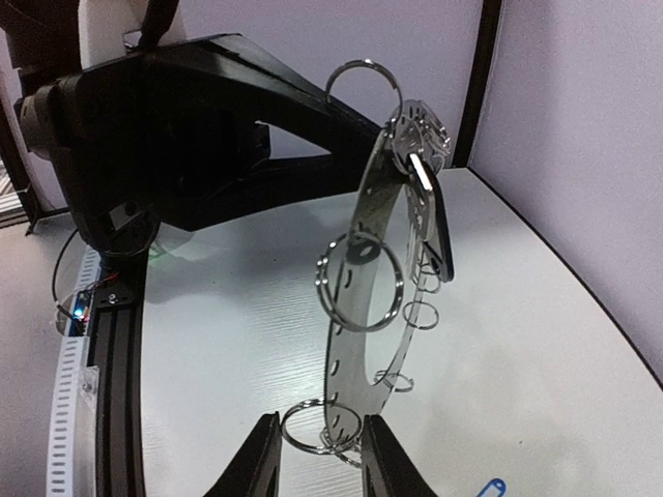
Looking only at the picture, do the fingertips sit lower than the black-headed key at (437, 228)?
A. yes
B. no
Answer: A. yes
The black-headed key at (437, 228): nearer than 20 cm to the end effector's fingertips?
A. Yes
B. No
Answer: A. Yes
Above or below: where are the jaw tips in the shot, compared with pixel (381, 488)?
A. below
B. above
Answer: B. above
